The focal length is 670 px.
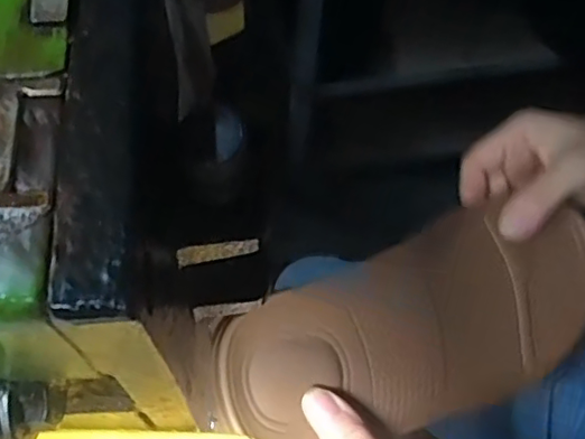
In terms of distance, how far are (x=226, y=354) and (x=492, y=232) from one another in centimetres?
20.6

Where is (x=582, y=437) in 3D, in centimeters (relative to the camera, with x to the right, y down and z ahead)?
(20.8, 15.7, 49.6)

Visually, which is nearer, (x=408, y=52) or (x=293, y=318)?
(x=293, y=318)

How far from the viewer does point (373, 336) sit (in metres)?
0.329

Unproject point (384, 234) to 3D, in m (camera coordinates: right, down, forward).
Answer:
(0.199, 0.034, 1.474)

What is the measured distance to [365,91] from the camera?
1.018m

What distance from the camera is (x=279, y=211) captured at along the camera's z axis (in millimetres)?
1371

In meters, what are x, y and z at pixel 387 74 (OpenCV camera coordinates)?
(0.138, -0.214, 1.001)

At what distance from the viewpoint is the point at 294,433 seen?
285 mm

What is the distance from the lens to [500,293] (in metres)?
0.396

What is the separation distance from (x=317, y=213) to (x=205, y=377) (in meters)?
1.143

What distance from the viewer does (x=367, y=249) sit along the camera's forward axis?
148.2 centimetres

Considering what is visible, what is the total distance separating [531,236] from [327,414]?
19.3cm

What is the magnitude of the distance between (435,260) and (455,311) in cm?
3.1

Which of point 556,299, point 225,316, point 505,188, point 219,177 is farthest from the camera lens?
point 219,177

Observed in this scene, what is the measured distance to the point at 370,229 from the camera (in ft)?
4.805

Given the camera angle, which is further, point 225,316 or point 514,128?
point 514,128

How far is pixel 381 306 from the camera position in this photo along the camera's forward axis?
34.1 centimetres

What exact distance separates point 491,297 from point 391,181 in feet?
3.219

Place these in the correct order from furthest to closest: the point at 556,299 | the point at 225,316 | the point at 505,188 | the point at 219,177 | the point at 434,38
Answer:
the point at 219,177
the point at 434,38
the point at 505,188
the point at 556,299
the point at 225,316

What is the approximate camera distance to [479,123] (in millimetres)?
1178

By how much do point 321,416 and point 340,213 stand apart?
3.727 ft
